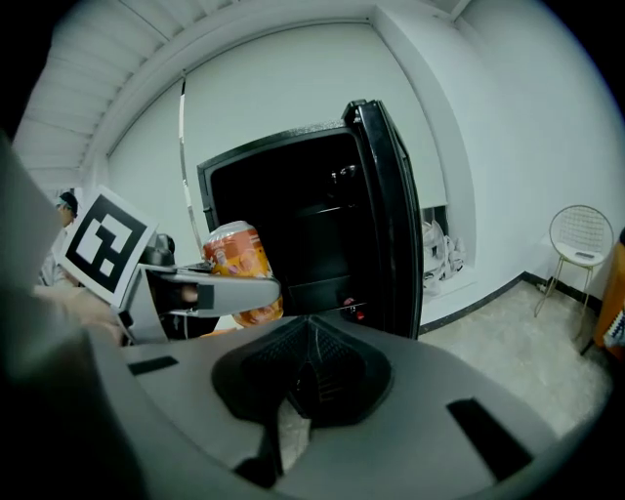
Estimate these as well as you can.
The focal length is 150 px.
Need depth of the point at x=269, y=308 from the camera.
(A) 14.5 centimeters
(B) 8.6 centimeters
A
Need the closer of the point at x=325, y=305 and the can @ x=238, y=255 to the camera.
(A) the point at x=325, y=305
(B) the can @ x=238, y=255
B
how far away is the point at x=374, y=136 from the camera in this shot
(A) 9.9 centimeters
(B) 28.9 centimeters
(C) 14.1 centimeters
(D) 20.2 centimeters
D
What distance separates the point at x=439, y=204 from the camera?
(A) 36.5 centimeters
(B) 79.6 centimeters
B
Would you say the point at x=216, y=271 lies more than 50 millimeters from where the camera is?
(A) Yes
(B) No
A
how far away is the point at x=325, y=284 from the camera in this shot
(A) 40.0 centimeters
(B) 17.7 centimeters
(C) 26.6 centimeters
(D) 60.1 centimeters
D
